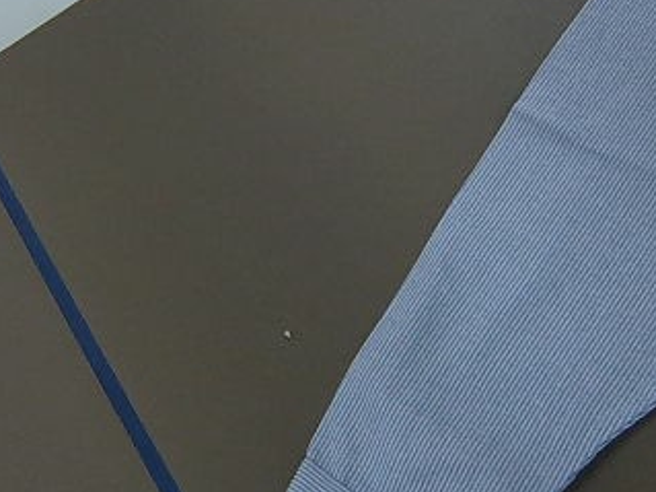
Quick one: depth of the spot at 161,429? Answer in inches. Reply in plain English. The estimated depth of the spot at 161,429 from the camera is 21.6 inches.
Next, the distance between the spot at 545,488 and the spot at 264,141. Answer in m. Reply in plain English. The spot at 264,141 lies at a distance from the spot at 545,488 of about 0.264 metres.
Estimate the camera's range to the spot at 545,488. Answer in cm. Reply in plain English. The spot at 545,488 lies at roughly 49.9 centimetres from the camera.
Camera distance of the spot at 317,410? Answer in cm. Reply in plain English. From the lens, the spot at 317,410 is about 54.0 centimetres away.
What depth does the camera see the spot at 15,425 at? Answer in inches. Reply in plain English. The camera sees the spot at 15,425 at a depth of 22.2 inches.
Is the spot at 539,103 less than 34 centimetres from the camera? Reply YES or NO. NO
